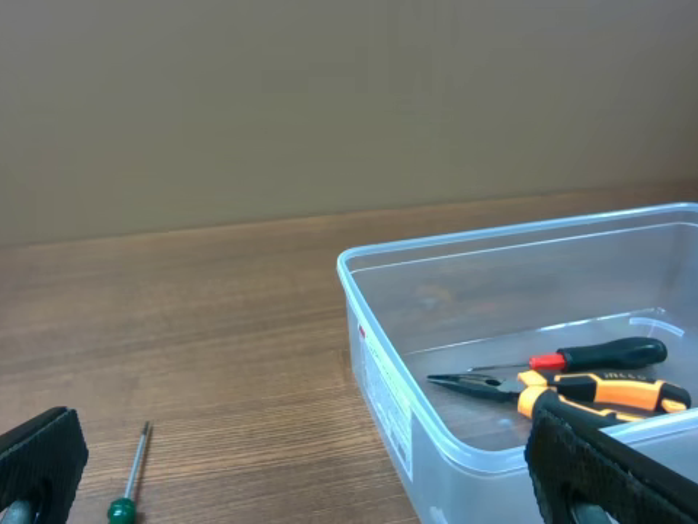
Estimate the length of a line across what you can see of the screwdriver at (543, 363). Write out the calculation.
Real size ~ 13.8 cm
Opposite edges: (473, 371), (667, 349)
Size in the image = sqrt((667 - 473)**2 + (371 - 349)**2) = 195 px
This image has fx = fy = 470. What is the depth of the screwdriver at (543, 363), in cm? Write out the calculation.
Depth = focal length * real size / size in the image = 470 * 13.8 / 195 = 33.3 cm
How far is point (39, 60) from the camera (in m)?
0.499
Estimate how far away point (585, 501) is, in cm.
7.9
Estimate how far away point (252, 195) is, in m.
0.607
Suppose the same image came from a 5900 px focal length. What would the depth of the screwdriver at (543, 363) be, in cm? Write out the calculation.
Depth = focal length * real size / size in the image = 5900 * 13.8 / 195 = 417.5 cm
